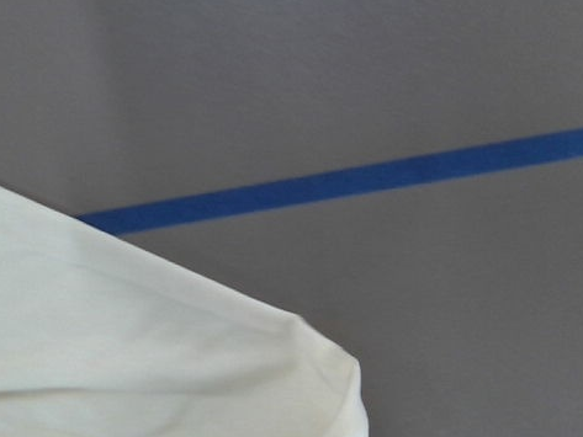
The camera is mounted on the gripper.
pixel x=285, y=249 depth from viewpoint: 21 centimeters
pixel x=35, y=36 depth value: 21 centimeters
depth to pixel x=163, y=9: 21 centimeters
